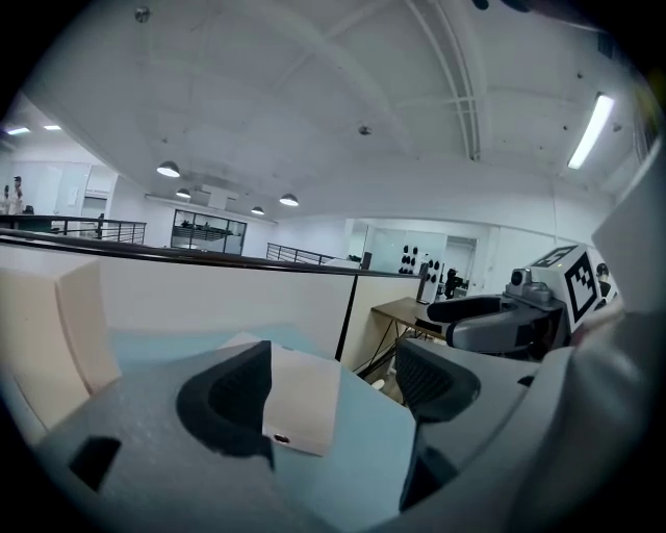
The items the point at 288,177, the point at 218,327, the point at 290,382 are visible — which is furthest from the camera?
the point at 288,177

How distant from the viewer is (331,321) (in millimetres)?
927

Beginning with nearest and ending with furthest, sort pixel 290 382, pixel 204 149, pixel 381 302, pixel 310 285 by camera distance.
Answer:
1. pixel 290 382
2. pixel 310 285
3. pixel 381 302
4. pixel 204 149

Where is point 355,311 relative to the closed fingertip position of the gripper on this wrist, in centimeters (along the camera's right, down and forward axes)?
(16.3, 29.3, 96.5)

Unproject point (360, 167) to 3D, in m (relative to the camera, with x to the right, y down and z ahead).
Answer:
(0.762, -2.500, 3.665)

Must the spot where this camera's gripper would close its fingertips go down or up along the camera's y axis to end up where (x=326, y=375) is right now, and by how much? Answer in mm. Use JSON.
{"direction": "down", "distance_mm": 224}

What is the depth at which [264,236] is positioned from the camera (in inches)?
241.08

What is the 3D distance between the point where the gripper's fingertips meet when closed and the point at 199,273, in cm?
53.5

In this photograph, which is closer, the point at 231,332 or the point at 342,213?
the point at 231,332

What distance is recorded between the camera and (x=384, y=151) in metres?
2.926

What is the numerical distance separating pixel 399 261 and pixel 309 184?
13.014 ft

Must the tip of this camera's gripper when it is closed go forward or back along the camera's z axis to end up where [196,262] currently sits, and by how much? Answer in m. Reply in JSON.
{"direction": "forward", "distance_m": 0.303}

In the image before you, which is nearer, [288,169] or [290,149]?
[290,149]

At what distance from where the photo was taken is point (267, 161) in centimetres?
378.9

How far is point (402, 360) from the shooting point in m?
0.081

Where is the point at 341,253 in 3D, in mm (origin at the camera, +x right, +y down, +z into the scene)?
(301, -275, 4436)

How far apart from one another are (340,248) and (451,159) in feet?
11.117

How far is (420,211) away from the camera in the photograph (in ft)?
8.833

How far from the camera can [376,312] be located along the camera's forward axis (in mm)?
1221

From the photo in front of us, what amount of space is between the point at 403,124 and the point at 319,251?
3964 mm

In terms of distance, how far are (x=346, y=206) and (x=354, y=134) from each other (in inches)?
69.18

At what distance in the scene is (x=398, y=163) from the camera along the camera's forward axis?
3.018 metres

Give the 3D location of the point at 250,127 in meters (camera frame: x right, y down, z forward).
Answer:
(-1.723, -2.893, 2.484)

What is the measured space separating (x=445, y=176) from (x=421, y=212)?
0.872 metres

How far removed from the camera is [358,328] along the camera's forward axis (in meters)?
1.152

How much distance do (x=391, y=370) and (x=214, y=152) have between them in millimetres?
5918

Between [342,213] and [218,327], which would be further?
[342,213]
